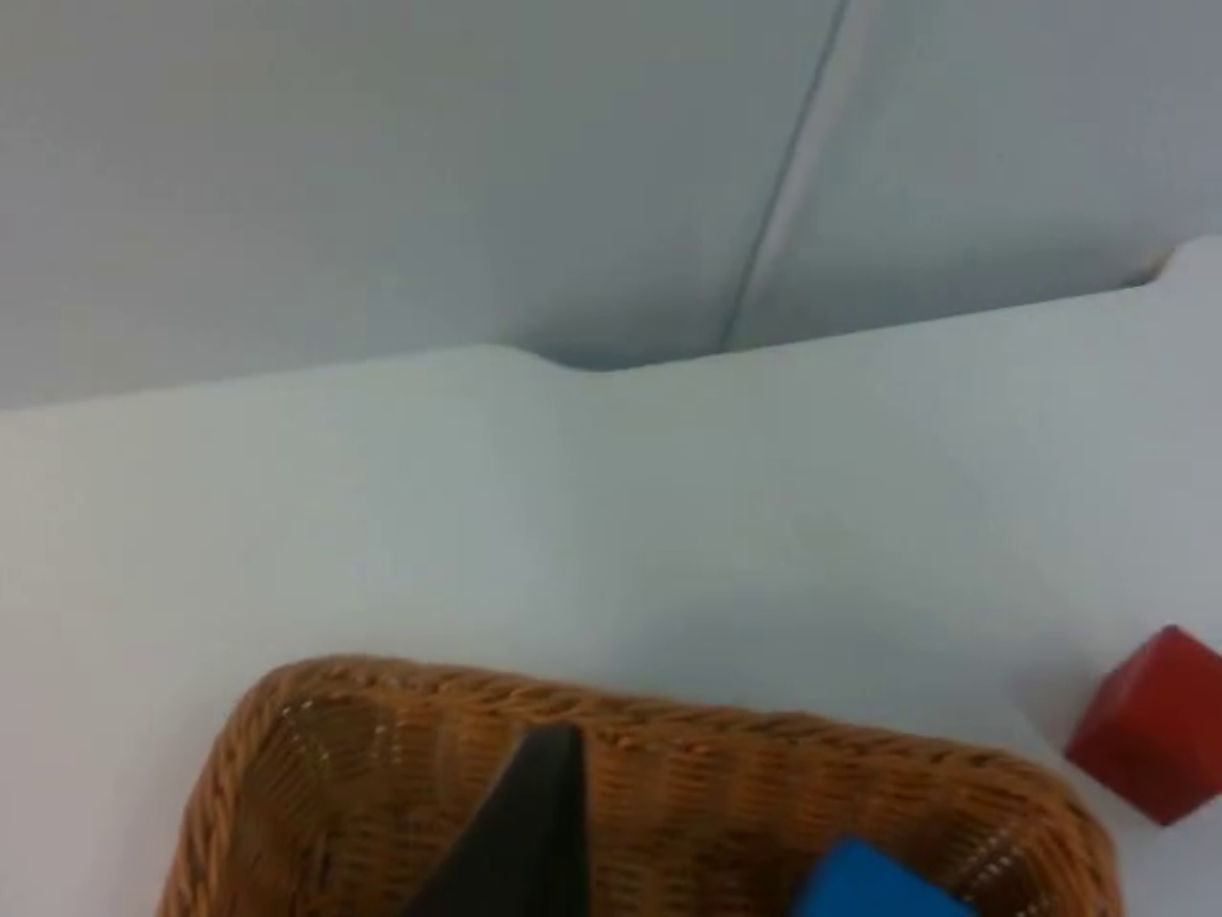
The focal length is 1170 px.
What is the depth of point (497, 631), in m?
0.473
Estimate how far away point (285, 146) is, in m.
0.430
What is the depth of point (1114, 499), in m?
0.569
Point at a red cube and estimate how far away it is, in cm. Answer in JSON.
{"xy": [1148, 740], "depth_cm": 44.6}
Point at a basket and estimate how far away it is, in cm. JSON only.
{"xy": [350, 768], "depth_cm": 40.3}
